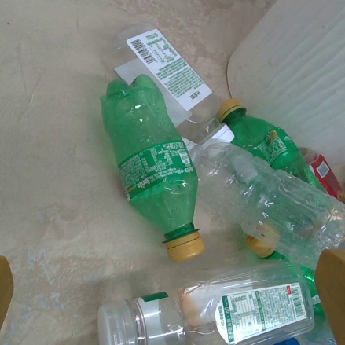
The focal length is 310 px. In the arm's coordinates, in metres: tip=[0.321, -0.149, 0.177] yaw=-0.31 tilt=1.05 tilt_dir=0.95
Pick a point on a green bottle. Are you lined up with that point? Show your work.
Green bottle: pixel (146, 157)
Spot straight below the gripper: (54, 300)
Gap right in the image ≈ 0.042 m
Gap up in the image ≈ 0.099 m
Image right, in the arm's axes = (cos(yaw), sin(yaw)) = (cos(-0.31), sin(-0.31)) = (0.952, -0.305)
Image up, in the arm's axes = (-sin(yaw), cos(yaw)) = (0.305, 0.952)
Move = gap right × image right + gap up × image up = 0.042 × (0.952, -0.305) + 0.099 × (0.305, 0.952) = (0.070, 0.081) m
Goal = tip + move = (0.321, -0.149) + (0.070, 0.081) = (0.391, -0.068) m
Length of the move = √(0.070² + 0.081²) = 0.107 m
Lined up (within 0.02 m)? 0.107 ≥ 0.02, so no
